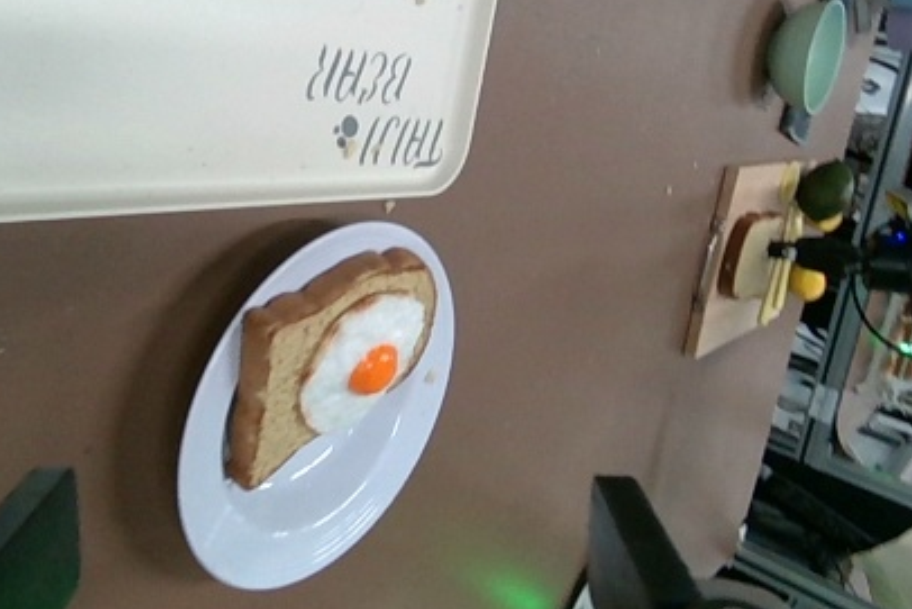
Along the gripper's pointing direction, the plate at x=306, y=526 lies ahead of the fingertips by 34.0 cm.
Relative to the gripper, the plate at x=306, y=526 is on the left.
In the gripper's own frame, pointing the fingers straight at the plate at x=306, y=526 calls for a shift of 4.1 cm left and 16.6 cm down.
